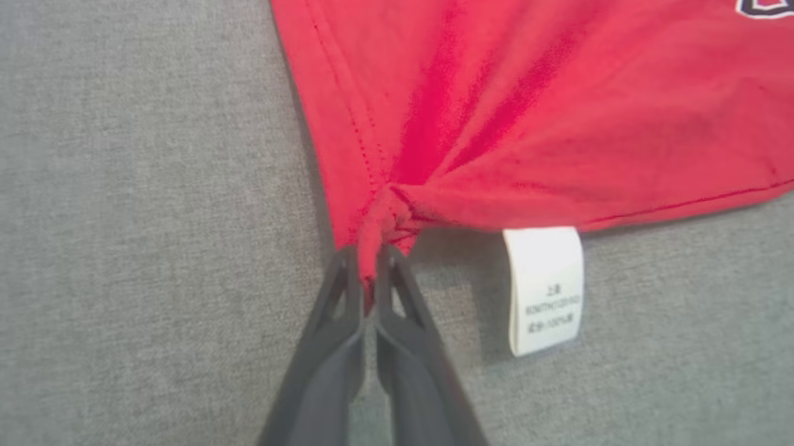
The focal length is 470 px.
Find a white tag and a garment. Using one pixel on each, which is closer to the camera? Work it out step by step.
White tag: at (542, 248), depth ≈ 12.0 cm
Garment: at (601, 45), depth ≈ 17.3 cm
Compare the depths: 12.0 < 17.3
Closer to the camera: white tag
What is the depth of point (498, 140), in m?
0.144
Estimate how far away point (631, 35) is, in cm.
17.9
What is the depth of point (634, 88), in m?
0.157
